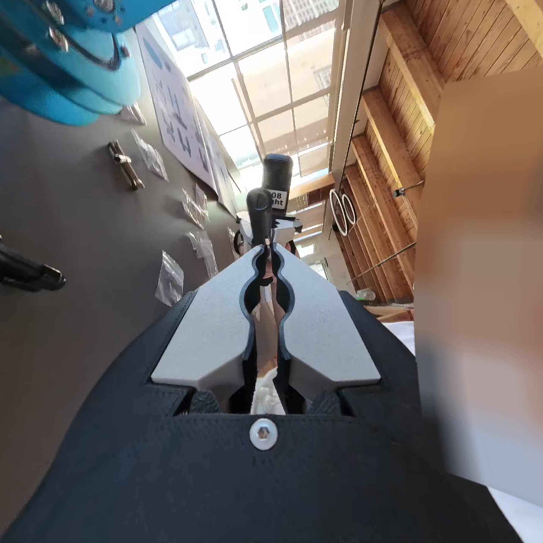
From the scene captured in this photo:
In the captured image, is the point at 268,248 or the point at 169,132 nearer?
the point at 268,248

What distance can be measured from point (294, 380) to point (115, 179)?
0.238 meters

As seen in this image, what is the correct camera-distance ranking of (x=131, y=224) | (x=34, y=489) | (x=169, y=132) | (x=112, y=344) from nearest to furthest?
(x=34, y=489) → (x=112, y=344) → (x=131, y=224) → (x=169, y=132)

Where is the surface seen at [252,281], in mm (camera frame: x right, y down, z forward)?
(-8, 4, 102)

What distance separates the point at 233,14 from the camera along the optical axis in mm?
2913

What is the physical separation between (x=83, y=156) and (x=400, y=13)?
15.091ft

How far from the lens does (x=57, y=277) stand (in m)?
0.117

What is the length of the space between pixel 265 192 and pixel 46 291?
5.32 inches

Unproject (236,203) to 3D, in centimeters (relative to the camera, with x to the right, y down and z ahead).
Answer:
(-11.3, -21.9, 76.9)

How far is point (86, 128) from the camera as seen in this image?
20.2cm

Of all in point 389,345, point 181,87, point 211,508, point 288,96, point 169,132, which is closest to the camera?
point 211,508

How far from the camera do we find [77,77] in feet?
0.307

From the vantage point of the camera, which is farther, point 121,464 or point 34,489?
point 34,489

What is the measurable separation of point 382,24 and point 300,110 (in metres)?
1.720

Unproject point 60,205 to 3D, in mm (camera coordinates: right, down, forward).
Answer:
(-139, -44, 156)

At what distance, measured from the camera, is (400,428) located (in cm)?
5.5

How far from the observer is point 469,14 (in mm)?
2264

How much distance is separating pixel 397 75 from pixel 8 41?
4.968m

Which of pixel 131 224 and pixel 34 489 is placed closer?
pixel 34 489

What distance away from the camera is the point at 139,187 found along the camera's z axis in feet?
0.781

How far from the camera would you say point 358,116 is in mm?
4806

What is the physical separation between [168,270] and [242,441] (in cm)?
22.9

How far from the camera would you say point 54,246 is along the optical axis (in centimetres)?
14.4
